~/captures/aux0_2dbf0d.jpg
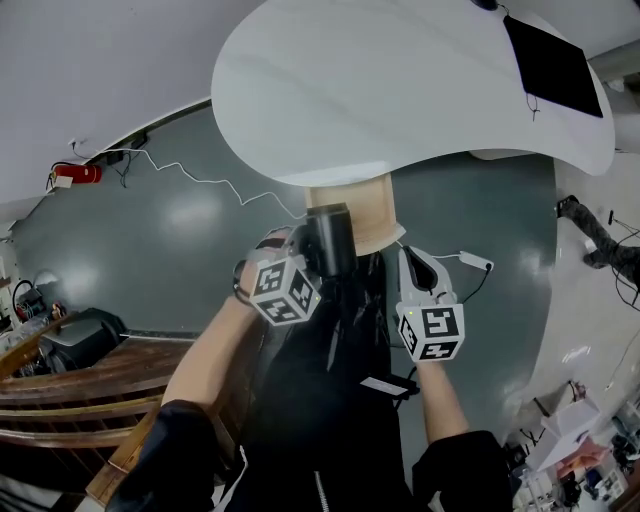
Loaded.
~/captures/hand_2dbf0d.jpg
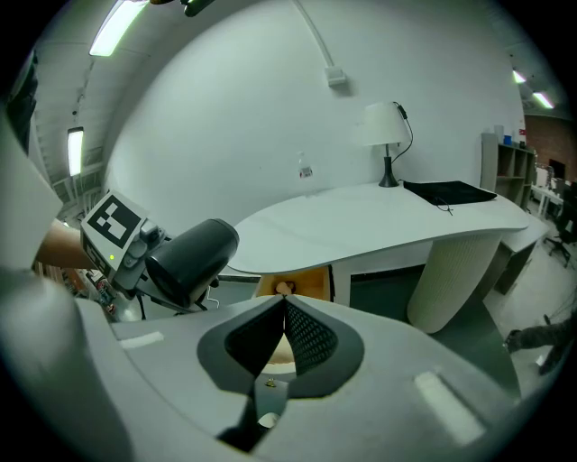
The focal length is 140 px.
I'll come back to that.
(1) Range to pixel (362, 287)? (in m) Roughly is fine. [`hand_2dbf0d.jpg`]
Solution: 0.94
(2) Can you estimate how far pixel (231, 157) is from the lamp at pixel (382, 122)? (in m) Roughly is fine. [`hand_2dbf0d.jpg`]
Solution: 0.81
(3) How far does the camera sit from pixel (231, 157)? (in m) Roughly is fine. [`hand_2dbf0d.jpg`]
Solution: 0.76
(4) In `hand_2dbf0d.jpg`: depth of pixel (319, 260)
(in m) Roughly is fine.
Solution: 0.27
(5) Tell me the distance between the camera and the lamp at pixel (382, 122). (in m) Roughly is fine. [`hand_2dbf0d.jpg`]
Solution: 0.38
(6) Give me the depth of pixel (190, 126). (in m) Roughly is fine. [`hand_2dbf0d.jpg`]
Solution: 0.69
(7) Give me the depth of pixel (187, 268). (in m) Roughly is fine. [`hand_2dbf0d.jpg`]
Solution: 0.12
